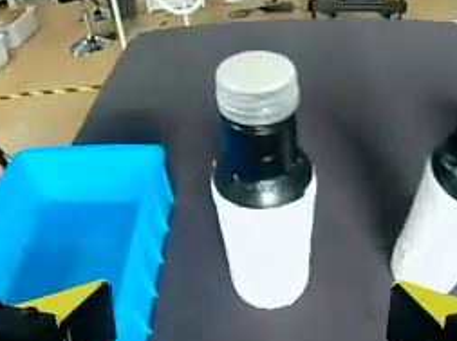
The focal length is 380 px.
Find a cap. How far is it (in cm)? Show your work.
Pixel: (259, 94)
Edge pixels: (215, 88), (297, 88)
Size in the image = 297 - 215 = 82 px
Physical size ≈ 3.8 cm
Depth = focal length * physical size / size in the image = 380 * 3.8 / 82 = 17.6 cm
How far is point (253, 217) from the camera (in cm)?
21.1
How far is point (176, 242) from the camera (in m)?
0.341
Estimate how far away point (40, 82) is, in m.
2.056
